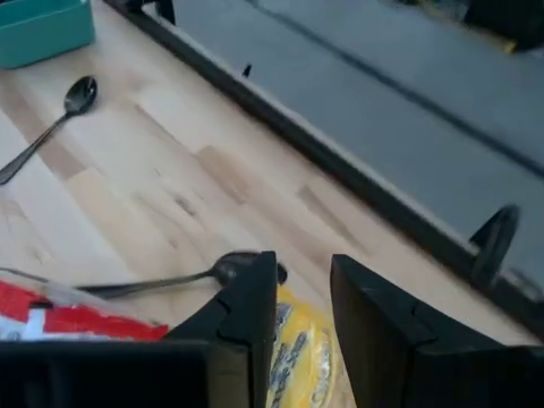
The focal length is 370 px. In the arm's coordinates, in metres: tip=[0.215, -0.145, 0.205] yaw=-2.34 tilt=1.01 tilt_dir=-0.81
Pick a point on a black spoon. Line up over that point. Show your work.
Black spoon: pixel (81, 96)
Where the gripper would land: (264, 400)
Offset right in the image ≈ -0.228 m
Offset up in the image ≈ 0.321 m
Image right, in the arm's axes = (cos(yaw), sin(yaw)) = (cos(-2.34), sin(-2.34)) = (-0.696, -0.718)
Image up, in the arm's axes = (-sin(yaw), cos(yaw)) = (0.718, -0.696)
Move = offset right × image right + offset up × image up = -0.228 × (-0.696, -0.718) + 0.321 × (0.718, -0.696) = (0.389, -0.060) m
Target = tip + move = (0.215, -0.145) + (0.389, -0.060) = (0.604, -0.205) m
Length of the move = √(0.389² + (-0.060)²) = 0.394 m
Already lined up (within 0.02 m)? 0.394 ≥ 0.02, so no
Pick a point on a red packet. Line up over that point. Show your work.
Red packet: pixel (13, 321)
Where the gripper would land: (264, 400)
Offset right in the image ≈ -0.138 m
Offset up in the image ≈ 0.015 m
Image right, in the arm's axes = (cos(yaw), sin(yaw)) = (cos(-2.34), sin(-2.34)) = (-0.696, -0.718)
Image up, in the arm's axes = (-sin(yaw), cos(yaw)) = (0.718, -0.696)
Move = offset right × image right + offset up × image up = -0.138 × (-0.696, -0.718) + 0.015 × (0.718, -0.696) = (0.107, 0.089) m
Target = tip + move = (0.215, -0.145) + (0.107, 0.089) = (0.322, -0.056) m
Length of the move = √(0.107² + 0.089²) = 0.139 m
Already lined up (within 0.02 m)? 0.139 ≥ 0.02, so no
